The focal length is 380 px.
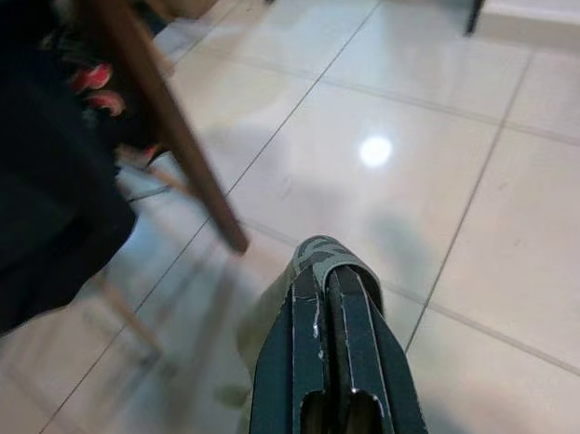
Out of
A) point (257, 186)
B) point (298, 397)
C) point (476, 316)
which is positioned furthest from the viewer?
point (257, 186)

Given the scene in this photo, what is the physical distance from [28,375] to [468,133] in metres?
1.167

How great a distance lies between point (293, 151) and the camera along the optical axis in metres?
1.009

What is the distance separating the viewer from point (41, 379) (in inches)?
32.09

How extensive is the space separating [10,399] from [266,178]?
735 millimetres

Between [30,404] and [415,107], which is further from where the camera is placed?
[415,107]

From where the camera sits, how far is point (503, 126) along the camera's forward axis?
3.114ft

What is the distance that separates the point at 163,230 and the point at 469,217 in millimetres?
725

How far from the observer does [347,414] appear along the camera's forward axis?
6.7 centimetres

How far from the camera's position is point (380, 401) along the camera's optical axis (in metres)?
0.064

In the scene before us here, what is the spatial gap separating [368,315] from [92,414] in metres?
0.898

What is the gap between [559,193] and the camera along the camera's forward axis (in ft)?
2.757

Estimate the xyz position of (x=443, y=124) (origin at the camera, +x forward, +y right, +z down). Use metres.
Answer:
(0.982, 0.400, -0.243)

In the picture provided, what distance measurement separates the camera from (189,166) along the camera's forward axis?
63.0 centimetres

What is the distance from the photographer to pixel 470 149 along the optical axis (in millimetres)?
931

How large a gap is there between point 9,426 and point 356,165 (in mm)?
940

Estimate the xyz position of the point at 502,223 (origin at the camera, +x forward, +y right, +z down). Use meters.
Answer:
(0.829, 0.468, 0.014)

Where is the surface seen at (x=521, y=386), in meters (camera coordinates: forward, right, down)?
(0.668, 0.412, 0.301)

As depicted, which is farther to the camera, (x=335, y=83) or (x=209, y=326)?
(x=335, y=83)

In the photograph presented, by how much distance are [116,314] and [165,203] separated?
0.967ft

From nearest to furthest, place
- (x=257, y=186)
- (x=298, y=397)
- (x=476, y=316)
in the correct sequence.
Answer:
(x=298, y=397)
(x=476, y=316)
(x=257, y=186)

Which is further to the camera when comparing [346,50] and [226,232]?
[346,50]

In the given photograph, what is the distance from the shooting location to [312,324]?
7.7 cm
